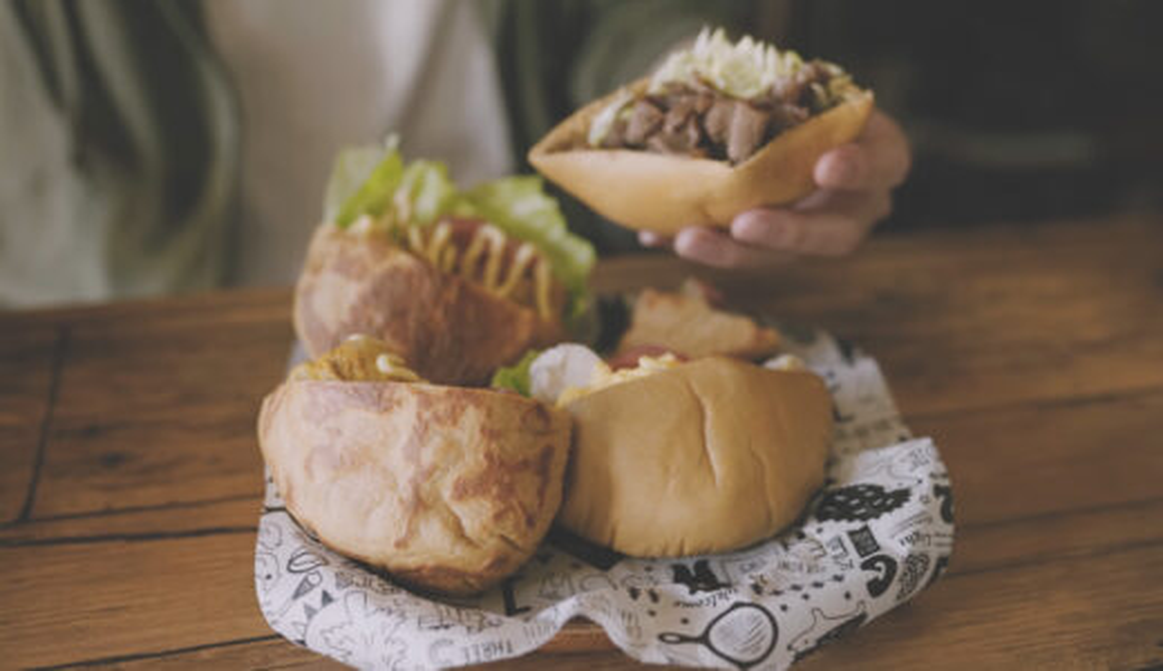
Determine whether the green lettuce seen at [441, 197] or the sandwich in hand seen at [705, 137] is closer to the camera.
The sandwich in hand.

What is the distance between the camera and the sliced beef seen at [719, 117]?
53.0 centimeters.

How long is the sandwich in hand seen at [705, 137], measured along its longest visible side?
12.5 centimeters.

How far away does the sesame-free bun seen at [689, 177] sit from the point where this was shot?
53.1 centimeters.

